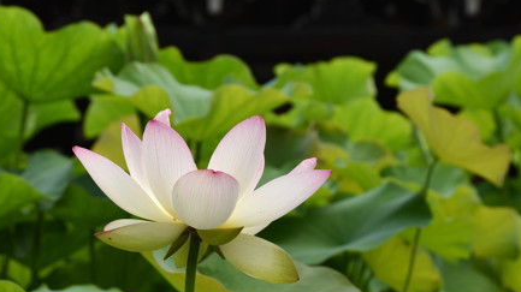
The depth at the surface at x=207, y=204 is 1.3m.
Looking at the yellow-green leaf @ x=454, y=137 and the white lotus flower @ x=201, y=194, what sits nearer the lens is the white lotus flower.
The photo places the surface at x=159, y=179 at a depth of 1.3m.
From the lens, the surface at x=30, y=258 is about 2.1m away.
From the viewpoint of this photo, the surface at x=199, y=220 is 1.3m away.
